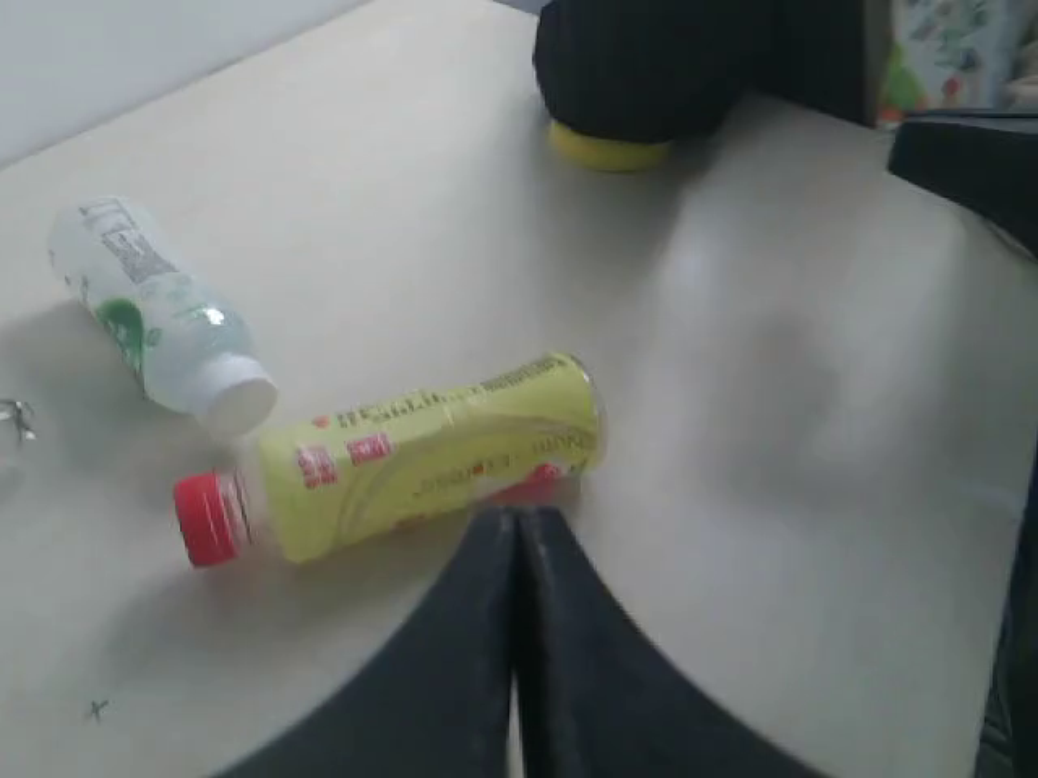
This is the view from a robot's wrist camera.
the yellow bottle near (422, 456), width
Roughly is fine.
6 centimeters
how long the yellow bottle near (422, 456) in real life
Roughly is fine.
20 centimeters
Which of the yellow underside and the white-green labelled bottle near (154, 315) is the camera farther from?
The yellow underside
